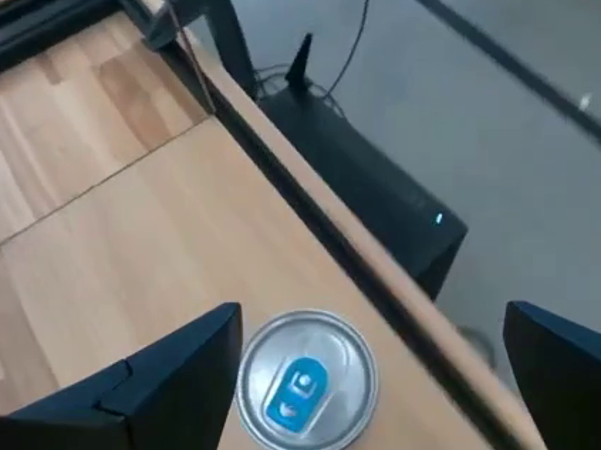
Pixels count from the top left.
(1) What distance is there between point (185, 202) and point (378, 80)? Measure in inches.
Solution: 51.7 inches
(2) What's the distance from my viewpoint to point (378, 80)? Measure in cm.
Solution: 153.9 centimeters
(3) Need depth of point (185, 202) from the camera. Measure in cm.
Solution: 36.3 centimeters
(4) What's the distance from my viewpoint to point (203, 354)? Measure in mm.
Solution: 82 millimeters
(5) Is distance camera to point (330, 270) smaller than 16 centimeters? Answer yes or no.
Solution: no
